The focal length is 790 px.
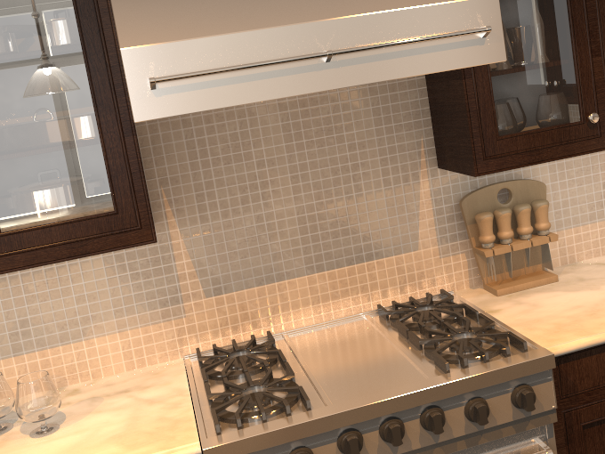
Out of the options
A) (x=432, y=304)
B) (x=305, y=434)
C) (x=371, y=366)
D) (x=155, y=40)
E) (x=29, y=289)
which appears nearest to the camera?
(x=155, y=40)

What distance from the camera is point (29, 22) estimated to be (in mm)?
1982

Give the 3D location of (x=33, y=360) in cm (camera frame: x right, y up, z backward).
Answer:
(-79, -39, -241)

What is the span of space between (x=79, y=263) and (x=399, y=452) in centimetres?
109

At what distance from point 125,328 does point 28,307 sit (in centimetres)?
29

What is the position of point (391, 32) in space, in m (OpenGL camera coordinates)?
(0.21, 0.47, -1.87)

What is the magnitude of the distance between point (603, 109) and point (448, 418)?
1.07 m

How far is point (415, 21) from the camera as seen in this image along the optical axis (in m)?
1.88

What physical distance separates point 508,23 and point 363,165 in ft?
2.09

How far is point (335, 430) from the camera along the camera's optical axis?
194cm

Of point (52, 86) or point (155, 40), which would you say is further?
point (52, 86)

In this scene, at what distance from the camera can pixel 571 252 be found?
2.74 metres

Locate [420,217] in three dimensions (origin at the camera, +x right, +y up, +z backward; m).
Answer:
(0.39, 0.03, -2.60)

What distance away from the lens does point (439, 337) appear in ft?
7.36

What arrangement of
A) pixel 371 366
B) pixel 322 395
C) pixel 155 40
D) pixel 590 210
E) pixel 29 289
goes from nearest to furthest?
pixel 155 40
pixel 322 395
pixel 371 366
pixel 29 289
pixel 590 210

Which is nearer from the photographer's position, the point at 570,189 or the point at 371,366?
the point at 371,366

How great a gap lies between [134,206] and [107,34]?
17.8 inches

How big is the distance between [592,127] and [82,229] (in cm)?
152

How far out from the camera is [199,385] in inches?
88.7

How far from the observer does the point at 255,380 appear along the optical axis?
218cm

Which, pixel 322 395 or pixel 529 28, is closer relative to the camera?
pixel 322 395

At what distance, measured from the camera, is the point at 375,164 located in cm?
254

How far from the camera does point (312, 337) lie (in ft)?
8.11
